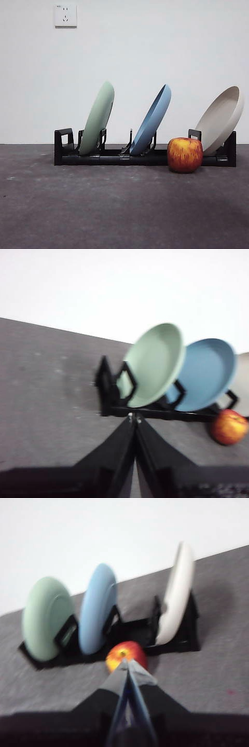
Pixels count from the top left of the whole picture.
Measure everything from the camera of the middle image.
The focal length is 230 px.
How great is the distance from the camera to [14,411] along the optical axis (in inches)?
16.17

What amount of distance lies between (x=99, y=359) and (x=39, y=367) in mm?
181

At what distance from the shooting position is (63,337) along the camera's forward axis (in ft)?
2.388

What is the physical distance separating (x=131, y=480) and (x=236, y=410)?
0.548 metres

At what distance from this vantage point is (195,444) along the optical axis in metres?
0.488

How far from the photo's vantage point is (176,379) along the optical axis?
544mm

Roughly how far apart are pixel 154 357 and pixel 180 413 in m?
0.139

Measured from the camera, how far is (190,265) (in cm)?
75.2

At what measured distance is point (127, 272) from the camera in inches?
28.73

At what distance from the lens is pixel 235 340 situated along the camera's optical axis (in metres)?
0.942

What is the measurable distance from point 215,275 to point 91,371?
53.4 cm

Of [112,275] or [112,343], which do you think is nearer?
[112,275]

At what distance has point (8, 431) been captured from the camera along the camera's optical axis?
14.63 inches

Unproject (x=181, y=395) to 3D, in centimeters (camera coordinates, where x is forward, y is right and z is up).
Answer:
(51.5, 12.5, -5.0)

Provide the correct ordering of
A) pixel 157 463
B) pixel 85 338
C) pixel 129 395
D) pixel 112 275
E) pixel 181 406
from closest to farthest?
pixel 157 463
pixel 129 395
pixel 181 406
pixel 112 275
pixel 85 338

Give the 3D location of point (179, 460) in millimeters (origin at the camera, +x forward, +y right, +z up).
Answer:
(81, 19, -30)

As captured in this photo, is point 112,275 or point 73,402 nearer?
point 73,402

